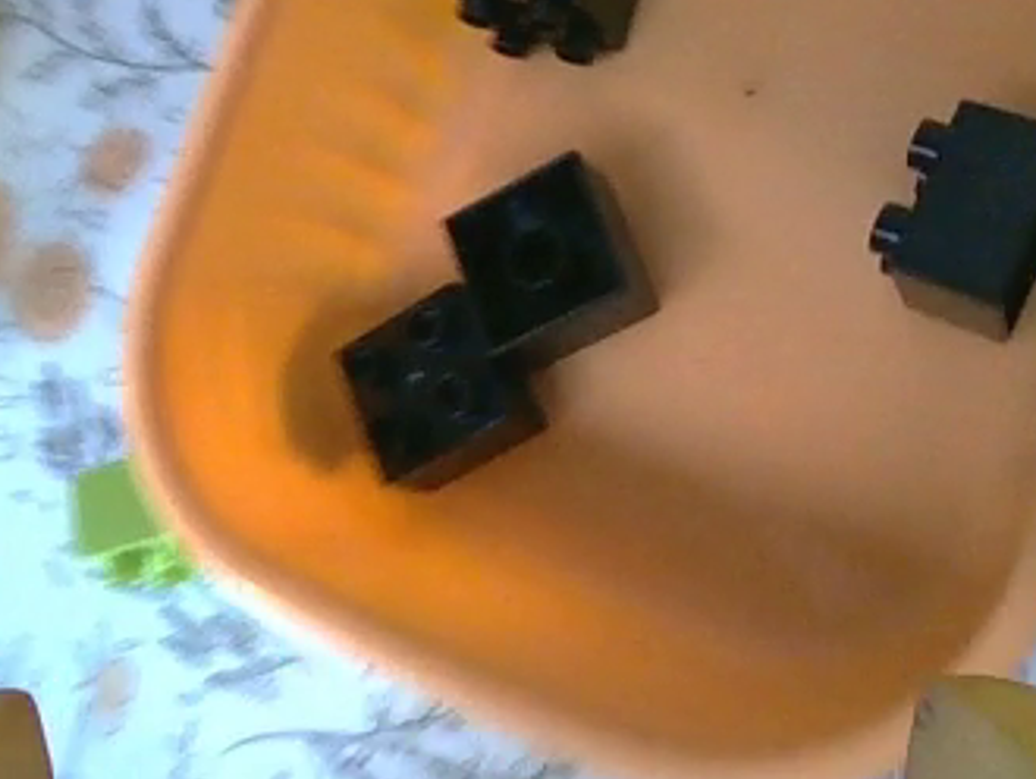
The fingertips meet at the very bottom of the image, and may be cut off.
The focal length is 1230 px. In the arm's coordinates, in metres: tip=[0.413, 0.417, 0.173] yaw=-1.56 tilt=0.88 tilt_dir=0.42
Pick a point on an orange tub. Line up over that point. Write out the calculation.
Orange tub: pixel (802, 438)
Going straight down, the gripper lands at: (756, 727)
Offset right in the picture ≈ 0.002 m
Offset up in the picture ≈ 0.051 m
Picture right, in the arm's axes = (cos(yaw), sin(yaw)) = (cos(-1.56), sin(-1.56)) = (0.011, -1.000)
Picture up, in the arm's axes = (-sin(yaw), cos(yaw)) = (1.000, 0.011)
Move = offset right · picture right + offset up · picture up = 0.002 · (0.011, -1.000) + 0.051 · (1.000, 0.011) = (0.051, -0.001) m
New position = tip + move = (0.413, 0.417) + (0.051, -0.001) = (0.464, 0.416) m
Length of the move = √(0.051² + (-0.001)²) = 0.051 m
Lined up already (within 0.02 m)? 0.051 ≥ 0.02, so no
